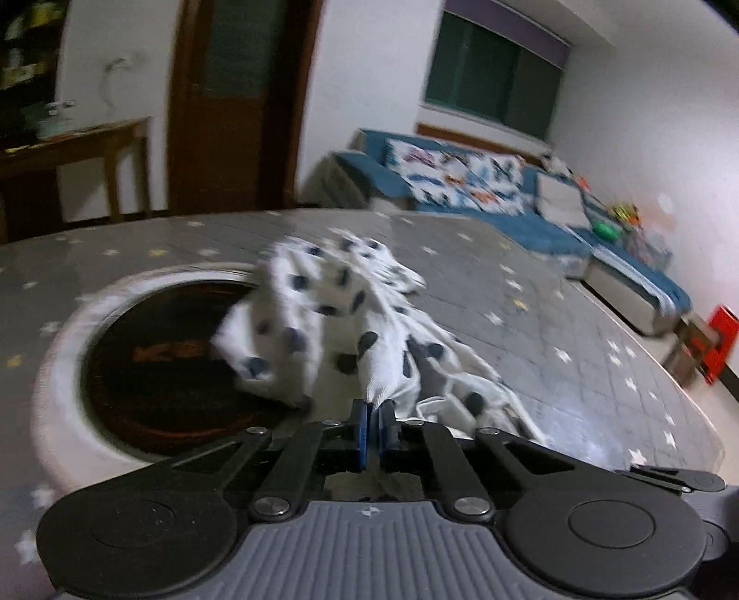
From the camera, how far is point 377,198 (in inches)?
55.72

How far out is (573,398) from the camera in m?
0.301

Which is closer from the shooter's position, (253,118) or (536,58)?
(253,118)

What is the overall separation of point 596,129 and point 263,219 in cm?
356.0

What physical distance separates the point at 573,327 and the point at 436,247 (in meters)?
0.250

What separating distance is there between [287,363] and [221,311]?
12.7 cm

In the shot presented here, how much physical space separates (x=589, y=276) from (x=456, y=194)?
122.9 centimetres

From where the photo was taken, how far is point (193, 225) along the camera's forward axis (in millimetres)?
476

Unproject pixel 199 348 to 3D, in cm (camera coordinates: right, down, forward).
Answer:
(-15.4, 2.1, 28.0)

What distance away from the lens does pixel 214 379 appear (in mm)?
256

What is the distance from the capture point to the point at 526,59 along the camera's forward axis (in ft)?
7.973

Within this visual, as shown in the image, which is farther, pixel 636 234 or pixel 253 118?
pixel 636 234

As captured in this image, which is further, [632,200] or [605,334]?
[632,200]

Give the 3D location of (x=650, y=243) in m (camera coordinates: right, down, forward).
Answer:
(2.287, -0.666, 2.067)

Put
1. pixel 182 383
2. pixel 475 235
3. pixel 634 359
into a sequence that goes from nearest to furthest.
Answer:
pixel 182 383
pixel 634 359
pixel 475 235

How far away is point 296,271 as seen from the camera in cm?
33.5

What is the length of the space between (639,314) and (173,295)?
258.0cm

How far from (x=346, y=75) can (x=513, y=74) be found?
2.015 metres

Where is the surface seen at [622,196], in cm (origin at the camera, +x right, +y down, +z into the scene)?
(233.9, -120.1, 240.5)

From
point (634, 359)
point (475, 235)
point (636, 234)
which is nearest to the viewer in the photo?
point (634, 359)

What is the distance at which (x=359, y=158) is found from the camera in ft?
5.643

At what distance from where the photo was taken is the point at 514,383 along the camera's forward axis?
0.306m

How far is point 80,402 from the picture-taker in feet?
0.654
